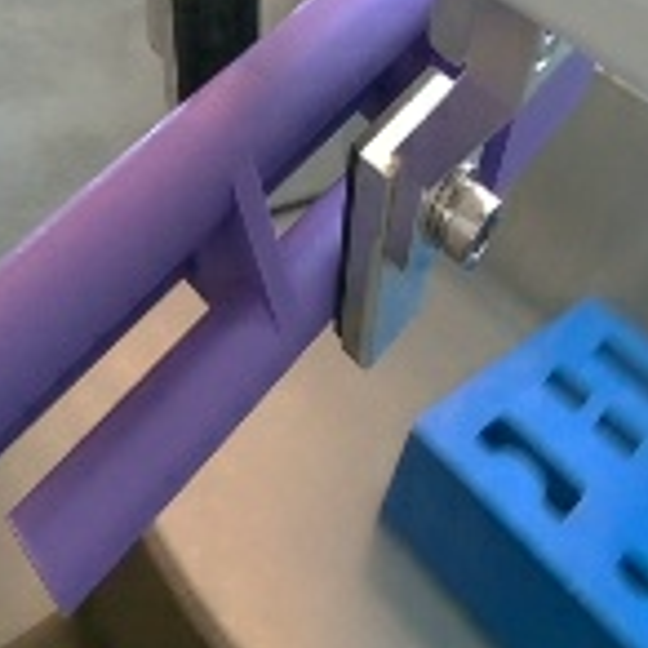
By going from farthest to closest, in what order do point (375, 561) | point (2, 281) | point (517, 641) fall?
point (375, 561) > point (517, 641) > point (2, 281)

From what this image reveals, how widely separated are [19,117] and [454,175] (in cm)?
36.5

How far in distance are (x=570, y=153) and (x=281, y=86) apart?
491mm

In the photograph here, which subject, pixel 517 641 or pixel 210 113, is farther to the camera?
pixel 517 641

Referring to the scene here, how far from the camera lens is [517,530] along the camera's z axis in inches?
12.50

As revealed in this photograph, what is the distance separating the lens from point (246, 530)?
33.2 cm

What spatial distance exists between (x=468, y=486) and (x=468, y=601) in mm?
46

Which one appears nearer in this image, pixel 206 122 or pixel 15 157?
pixel 206 122

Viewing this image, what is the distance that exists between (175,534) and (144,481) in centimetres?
22.2

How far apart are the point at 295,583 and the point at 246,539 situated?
0.028m

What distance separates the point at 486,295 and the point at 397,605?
294 millimetres

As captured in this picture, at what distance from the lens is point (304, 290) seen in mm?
126

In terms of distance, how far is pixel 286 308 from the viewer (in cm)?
12.0

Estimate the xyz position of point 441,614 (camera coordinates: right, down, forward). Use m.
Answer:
(0.057, 0.106, 0.339)

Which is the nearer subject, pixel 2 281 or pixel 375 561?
pixel 2 281

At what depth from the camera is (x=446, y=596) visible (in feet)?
1.138

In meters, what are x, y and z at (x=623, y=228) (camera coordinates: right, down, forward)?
(0.223, -0.053, 0.545)

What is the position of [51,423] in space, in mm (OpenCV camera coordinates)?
(-136, 37, 333)

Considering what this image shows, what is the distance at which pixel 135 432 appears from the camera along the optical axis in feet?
0.347

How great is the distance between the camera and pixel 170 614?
227 mm

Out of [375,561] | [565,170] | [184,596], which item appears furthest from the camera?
[565,170]

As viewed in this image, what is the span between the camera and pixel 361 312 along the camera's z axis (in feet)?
0.420

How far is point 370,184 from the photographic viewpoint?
11.2 cm
